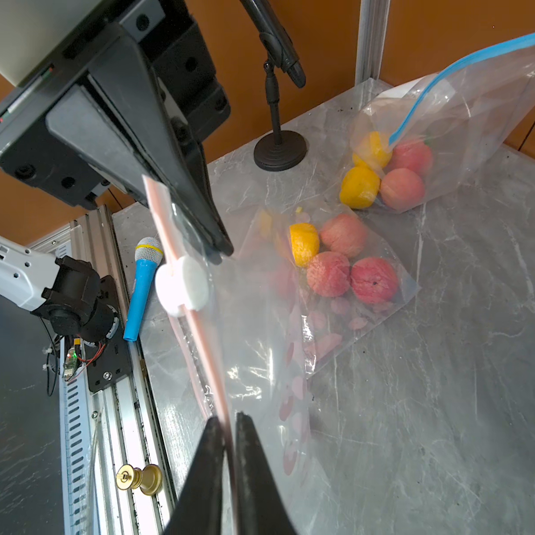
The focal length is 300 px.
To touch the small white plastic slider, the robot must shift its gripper 1 centimetre left, 5 centimetres up and 1 centimetre forward.
